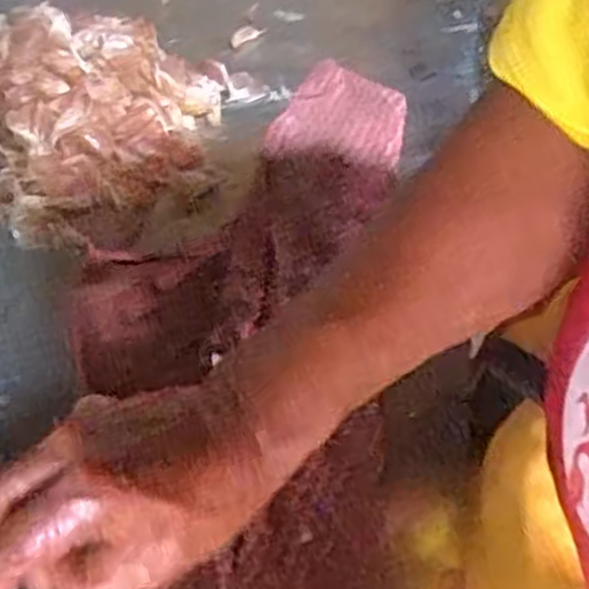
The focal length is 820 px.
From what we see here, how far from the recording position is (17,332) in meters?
0.50

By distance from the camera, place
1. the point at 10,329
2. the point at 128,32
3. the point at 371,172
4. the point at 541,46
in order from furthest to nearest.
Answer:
the point at 128,32 > the point at 371,172 > the point at 10,329 > the point at 541,46

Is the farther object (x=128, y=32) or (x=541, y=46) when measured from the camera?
(x=128, y=32)

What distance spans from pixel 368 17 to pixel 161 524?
522 millimetres

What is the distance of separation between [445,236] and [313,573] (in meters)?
0.17

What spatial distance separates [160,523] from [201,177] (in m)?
0.30

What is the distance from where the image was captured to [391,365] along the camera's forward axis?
1.264 feet

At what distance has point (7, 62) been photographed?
24.42 inches

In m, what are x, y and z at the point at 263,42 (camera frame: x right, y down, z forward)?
(-0.025, -0.219, 0.694)

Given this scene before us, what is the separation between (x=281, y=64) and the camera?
2.223ft

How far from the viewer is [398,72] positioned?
671 mm

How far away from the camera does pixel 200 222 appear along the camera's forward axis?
56.6 centimetres

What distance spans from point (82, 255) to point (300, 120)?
0.653 ft

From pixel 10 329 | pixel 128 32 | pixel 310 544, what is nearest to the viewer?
pixel 310 544

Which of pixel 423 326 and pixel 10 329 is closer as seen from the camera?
pixel 423 326

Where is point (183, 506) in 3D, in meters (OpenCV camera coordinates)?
(-0.045, 0.081, 0.337)

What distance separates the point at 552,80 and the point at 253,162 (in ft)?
0.89

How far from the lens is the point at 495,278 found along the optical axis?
15.37 inches

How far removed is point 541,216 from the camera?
388 millimetres

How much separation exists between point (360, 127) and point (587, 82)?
279mm

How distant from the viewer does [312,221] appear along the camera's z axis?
554 millimetres

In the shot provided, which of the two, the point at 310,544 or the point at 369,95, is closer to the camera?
the point at 310,544

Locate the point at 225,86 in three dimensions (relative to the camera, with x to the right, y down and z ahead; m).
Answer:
(-0.054, -0.167, 0.642)
